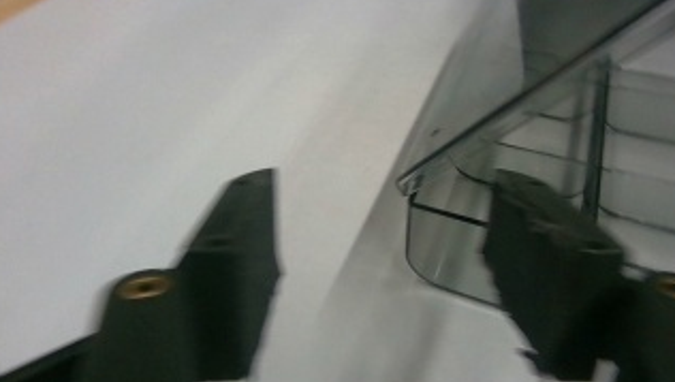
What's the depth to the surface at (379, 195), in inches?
Roughly 8.5 inches.

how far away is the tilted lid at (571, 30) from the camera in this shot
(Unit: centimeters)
Roughly 26.3 centimeters.

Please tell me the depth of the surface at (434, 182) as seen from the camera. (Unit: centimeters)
Roughly 21.6 centimeters.

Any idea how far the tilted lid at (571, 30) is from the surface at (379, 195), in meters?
Roughly 0.155 meters.

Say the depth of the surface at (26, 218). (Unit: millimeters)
Roughly 217 millimeters.

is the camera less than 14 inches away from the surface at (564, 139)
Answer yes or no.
Yes.

